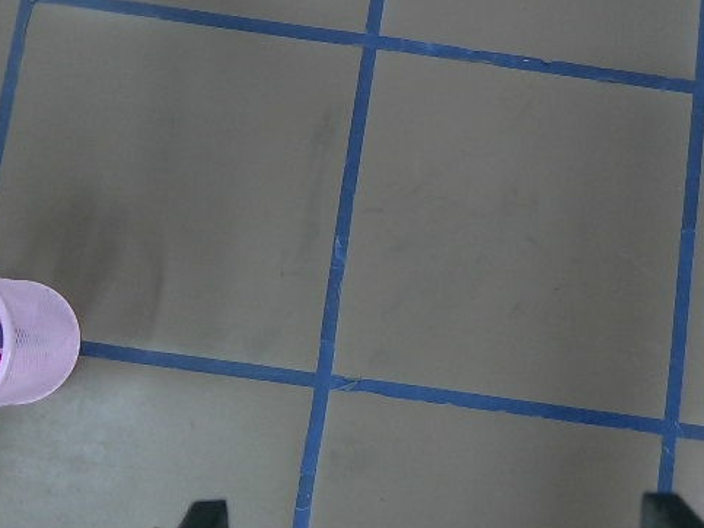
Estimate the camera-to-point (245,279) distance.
46.2cm
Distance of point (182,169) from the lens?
47.0cm
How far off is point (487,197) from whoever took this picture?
46.3cm
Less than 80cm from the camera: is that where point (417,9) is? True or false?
true
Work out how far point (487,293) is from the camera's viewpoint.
45.8cm
